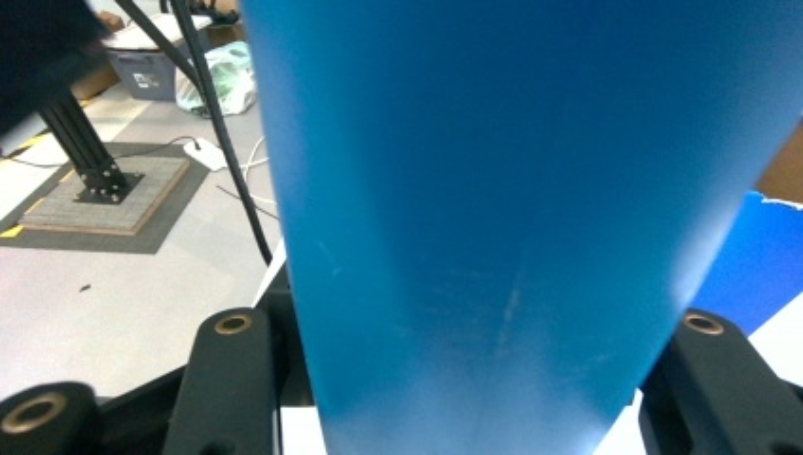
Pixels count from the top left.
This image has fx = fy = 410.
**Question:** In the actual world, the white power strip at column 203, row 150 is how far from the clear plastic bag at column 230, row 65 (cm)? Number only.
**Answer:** 83.4

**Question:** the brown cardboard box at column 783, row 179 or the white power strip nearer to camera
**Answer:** brown cardboard box

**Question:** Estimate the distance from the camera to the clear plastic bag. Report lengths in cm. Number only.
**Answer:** 249.8

